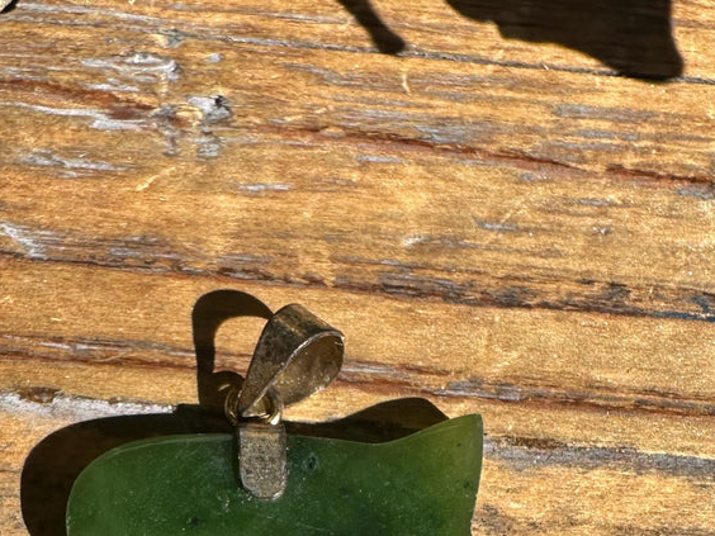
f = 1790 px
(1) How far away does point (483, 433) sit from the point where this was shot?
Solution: It's roughly 12.9 centimeters from the lens.
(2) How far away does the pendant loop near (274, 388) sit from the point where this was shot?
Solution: It's roughly 12.6 centimeters from the lens.
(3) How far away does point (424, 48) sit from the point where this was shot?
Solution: It's roughly 13.7 centimeters from the lens.
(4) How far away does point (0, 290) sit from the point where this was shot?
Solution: It's roughly 12.9 centimeters from the lens.
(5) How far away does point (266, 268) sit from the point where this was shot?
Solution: It's roughly 13.1 centimeters from the lens.
